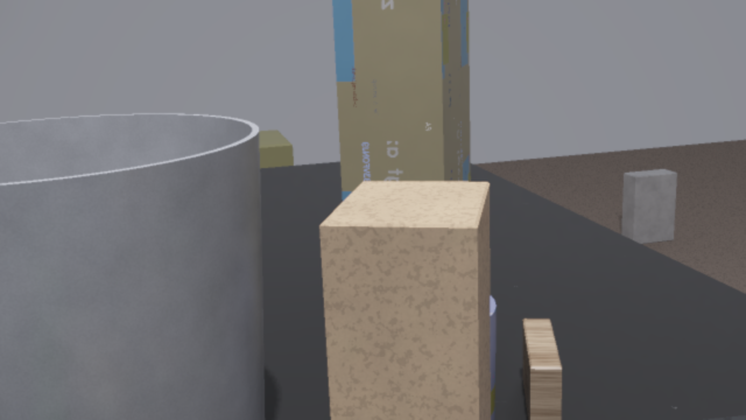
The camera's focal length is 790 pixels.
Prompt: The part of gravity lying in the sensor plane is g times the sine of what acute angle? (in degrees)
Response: 76 deg

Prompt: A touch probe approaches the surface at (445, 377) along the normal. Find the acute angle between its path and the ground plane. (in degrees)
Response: 0 deg

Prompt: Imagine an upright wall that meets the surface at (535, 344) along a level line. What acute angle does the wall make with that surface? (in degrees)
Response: 90 deg

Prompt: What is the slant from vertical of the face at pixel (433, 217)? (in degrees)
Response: 90 deg

